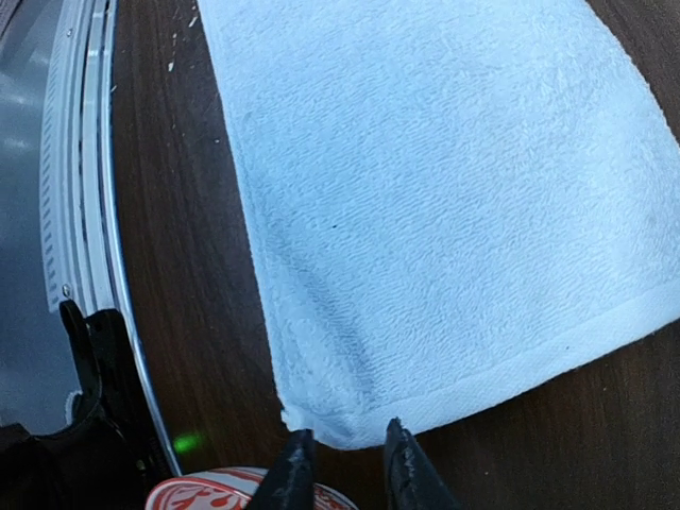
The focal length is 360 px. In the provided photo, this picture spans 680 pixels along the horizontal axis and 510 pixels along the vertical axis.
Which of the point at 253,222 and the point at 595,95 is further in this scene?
the point at 253,222

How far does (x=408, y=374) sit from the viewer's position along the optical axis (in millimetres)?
121

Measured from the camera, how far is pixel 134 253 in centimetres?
19.0

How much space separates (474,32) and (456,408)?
14.5cm

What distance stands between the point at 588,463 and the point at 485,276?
0.294 feet

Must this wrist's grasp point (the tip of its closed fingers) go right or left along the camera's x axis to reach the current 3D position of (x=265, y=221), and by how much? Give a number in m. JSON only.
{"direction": "left", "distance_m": 0.035}

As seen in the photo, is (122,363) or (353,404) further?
(122,363)

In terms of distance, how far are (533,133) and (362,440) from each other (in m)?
0.130

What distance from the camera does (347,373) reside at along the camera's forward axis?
12.7cm

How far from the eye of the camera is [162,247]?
0.179 metres

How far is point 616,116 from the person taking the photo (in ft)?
0.331

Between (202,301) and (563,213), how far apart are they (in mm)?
161

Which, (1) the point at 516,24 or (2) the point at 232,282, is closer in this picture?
(1) the point at 516,24

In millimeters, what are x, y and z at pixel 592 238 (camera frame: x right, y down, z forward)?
(85, -5, 103)

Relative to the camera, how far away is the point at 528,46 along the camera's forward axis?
0.369 ft

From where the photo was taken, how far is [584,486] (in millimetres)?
101

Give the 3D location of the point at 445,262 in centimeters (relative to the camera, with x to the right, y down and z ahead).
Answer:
(3.4, 0.3, 12.0)

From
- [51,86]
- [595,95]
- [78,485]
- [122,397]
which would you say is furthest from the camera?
[51,86]

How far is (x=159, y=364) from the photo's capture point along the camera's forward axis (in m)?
0.180

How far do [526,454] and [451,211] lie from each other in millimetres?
98

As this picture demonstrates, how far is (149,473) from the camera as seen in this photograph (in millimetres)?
167

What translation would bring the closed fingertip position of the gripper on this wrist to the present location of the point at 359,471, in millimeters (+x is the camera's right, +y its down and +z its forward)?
(5, 40, 44)

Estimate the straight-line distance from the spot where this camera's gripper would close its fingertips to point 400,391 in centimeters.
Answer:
3.5

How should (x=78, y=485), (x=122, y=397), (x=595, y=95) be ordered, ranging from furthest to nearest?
(x=122, y=397) > (x=78, y=485) > (x=595, y=95)

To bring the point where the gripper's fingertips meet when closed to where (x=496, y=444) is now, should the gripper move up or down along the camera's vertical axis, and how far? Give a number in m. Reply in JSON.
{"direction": "down", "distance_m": 0.019}

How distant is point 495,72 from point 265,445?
0.626 ft

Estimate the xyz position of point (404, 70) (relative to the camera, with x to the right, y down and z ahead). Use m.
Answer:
(0.024, -0.074, 0.132)
